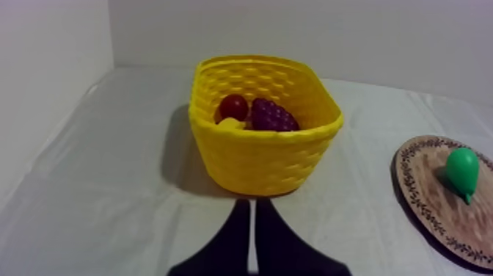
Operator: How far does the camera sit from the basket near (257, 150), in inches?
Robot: 12.0 inches
